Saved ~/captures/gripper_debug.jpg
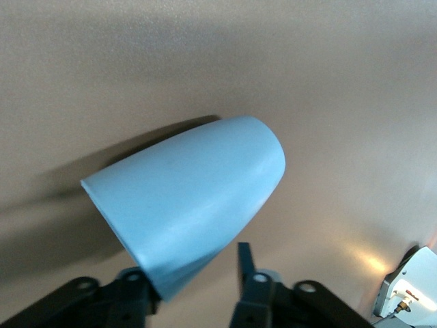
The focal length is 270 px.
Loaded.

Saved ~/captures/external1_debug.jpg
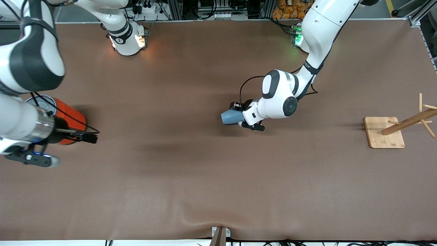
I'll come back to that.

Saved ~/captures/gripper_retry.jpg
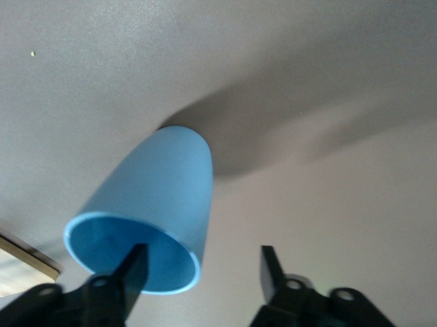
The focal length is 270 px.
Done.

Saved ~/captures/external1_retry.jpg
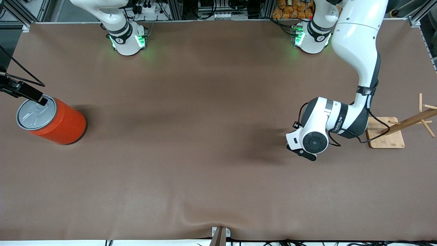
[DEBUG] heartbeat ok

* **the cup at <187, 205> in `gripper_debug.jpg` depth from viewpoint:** 11.8 centimetres
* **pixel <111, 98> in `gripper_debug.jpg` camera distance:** 14.6 centimetres
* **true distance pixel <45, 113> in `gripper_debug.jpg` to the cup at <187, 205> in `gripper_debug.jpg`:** 8.7 centimetres
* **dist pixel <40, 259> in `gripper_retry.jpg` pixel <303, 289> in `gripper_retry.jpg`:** 40.3 centimetres
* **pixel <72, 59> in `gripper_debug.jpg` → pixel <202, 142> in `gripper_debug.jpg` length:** 7.6 centimetres
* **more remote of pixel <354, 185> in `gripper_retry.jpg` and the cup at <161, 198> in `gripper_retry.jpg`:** Pixel <354, 185> in `gripper_retry.jpg`
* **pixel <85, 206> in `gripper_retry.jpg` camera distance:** 13.5 centimetres
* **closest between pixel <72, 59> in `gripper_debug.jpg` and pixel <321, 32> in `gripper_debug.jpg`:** Pixel <72, 59> in `gripper_debug.jpg`
